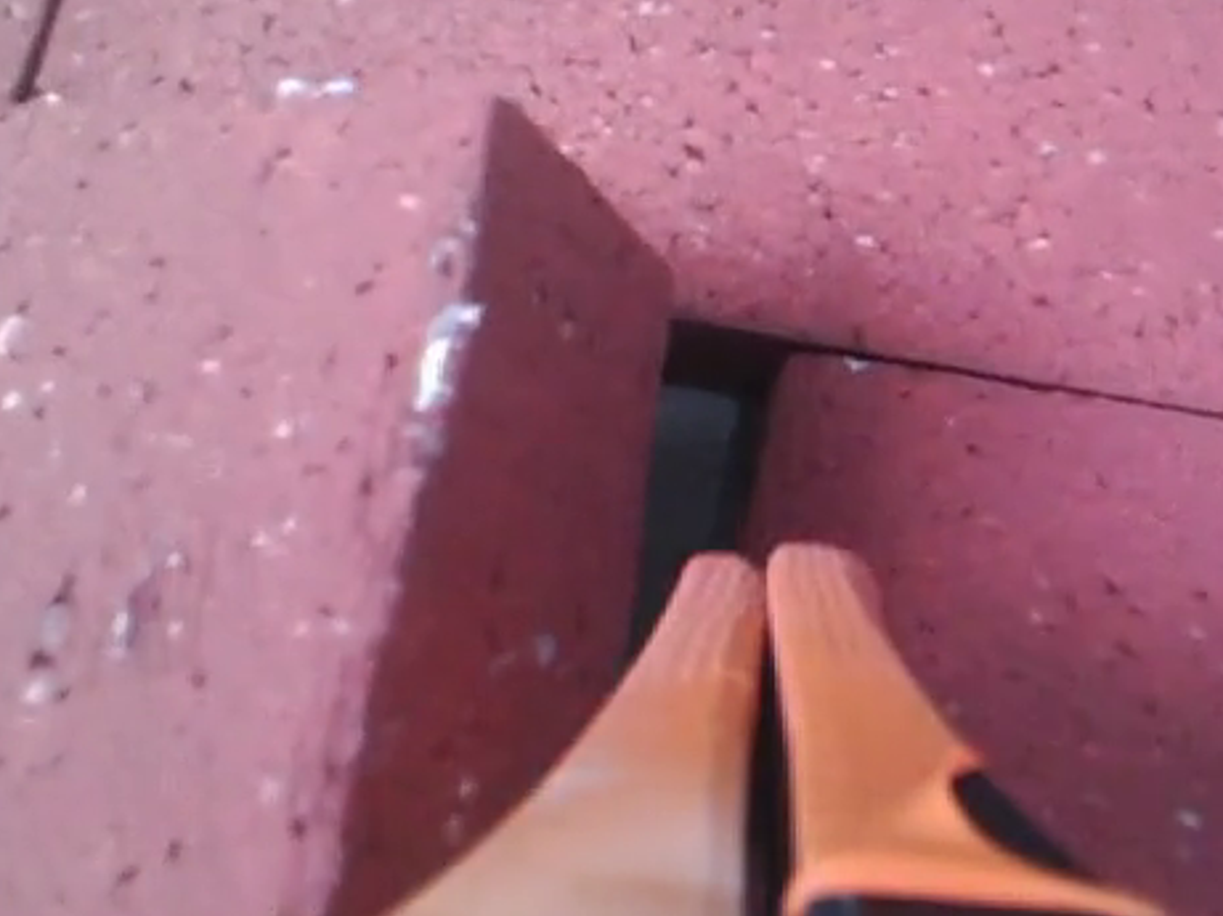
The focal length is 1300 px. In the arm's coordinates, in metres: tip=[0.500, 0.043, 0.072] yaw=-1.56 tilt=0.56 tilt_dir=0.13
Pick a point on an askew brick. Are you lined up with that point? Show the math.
Askew brick: at (279, 609)
Where the gripper would land: (795, 625)
Offset right in the image ≈ -0.038 m
Offset up in the image ≈ 0.003 m
Image right, in the arm's axes = (cos(yaw), sin(yaw)) = (cos(-1.56), sin(-1.56)) = (0.011, -1.000)
Image up, in the arm's axes = (-sin(yaw), cos(yaw)) = (1.000, 0.011)
Move = offset right × image right + offset up × image up = -0.038 × (0.011, -1.000) + 0.003 × (1.000, 0.011) = (0.003, 0.038) m
New position = tip + move = (0.500, 0.043) + (0.003, 0.038) = (0.503, 0.081) m
Length of the move = √(0.003² + 0.038²) = 0.038 m
Lined up (within 0.02 m)? 0.038 ≥ 0.02, so no
